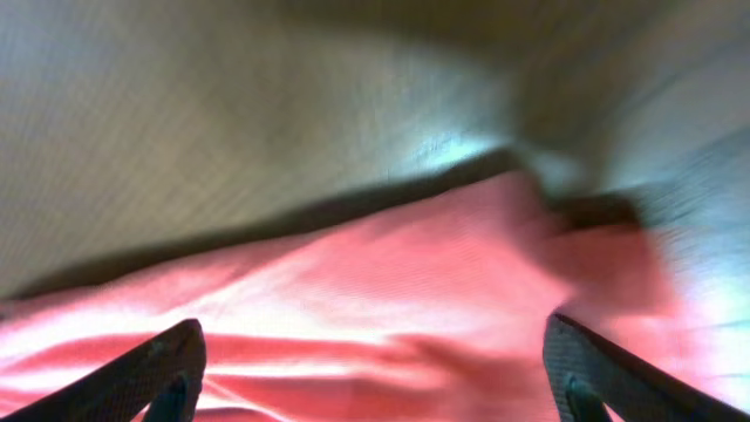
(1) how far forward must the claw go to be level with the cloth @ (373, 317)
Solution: About 3.6 cm.
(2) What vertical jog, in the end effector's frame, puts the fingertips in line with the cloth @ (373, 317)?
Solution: 2.1 cm down.
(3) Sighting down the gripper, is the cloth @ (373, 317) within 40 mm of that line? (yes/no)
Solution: Yes.
